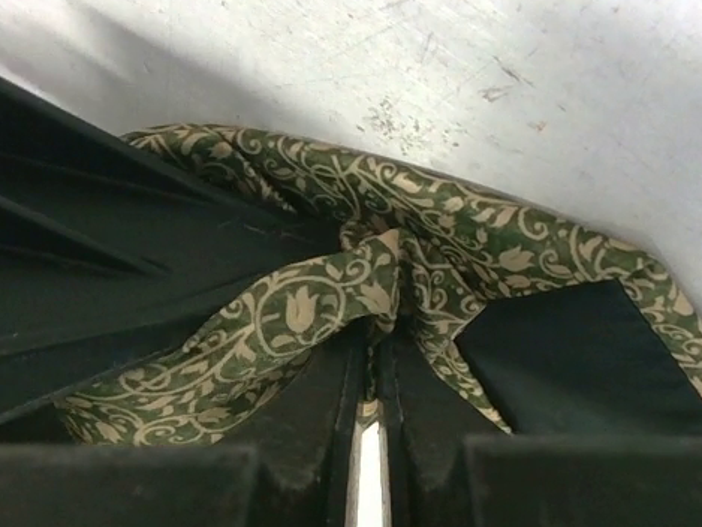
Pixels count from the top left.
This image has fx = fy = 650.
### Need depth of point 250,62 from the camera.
Roughly 122mm.

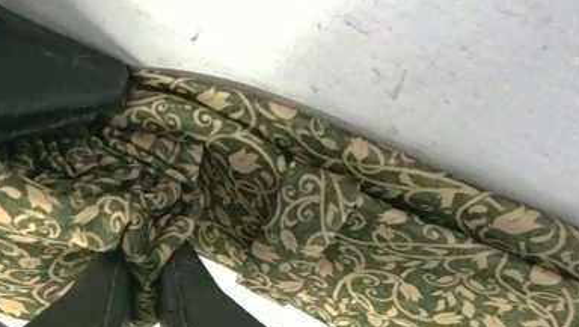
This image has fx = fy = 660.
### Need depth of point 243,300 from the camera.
Roughly 189mm.

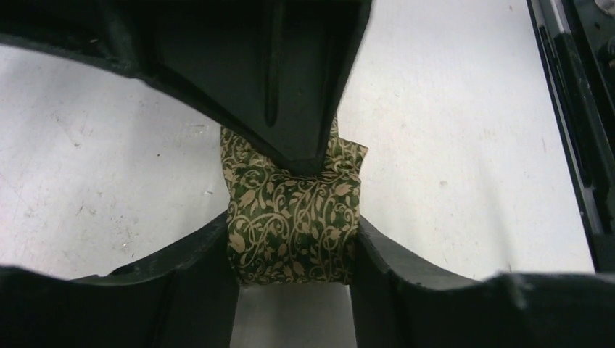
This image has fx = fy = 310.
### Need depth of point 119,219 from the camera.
Roughly 142mm.

